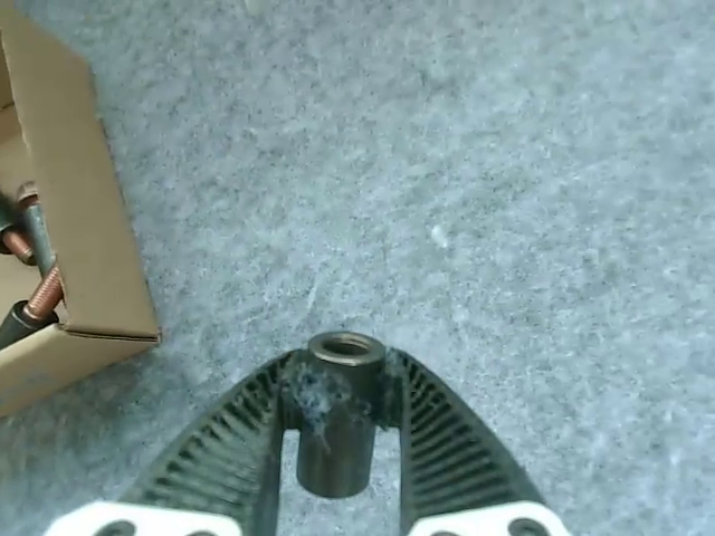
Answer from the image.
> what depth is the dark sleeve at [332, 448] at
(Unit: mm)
110
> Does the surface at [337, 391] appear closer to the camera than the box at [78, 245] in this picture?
yes
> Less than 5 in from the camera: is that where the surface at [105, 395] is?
no
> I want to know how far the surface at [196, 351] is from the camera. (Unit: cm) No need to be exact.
21
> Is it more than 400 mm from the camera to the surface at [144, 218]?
no
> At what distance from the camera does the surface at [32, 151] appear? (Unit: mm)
183
